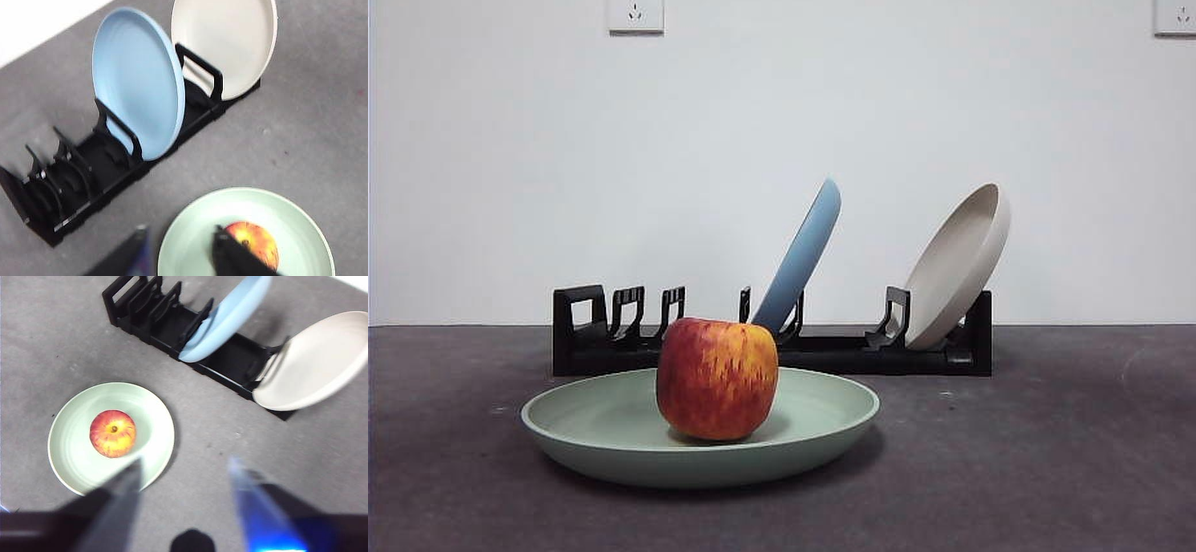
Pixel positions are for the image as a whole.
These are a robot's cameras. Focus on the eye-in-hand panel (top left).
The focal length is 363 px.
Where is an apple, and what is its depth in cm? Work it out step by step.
Location: (256, 241)
Edge pixels: (235, 222), (278, 257)
Span in pixels = √((278 - 235)² + (257 - 222)²) = 55 px
True span ≈ 6.1 cm
Distance = focal length · true span / span in pixels = 363 · 6.1 / 55 = 40.3 cm
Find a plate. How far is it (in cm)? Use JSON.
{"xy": [295, 228], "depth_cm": 44.9}
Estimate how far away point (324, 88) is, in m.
0.575
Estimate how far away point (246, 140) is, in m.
0.549
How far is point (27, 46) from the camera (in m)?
0.741
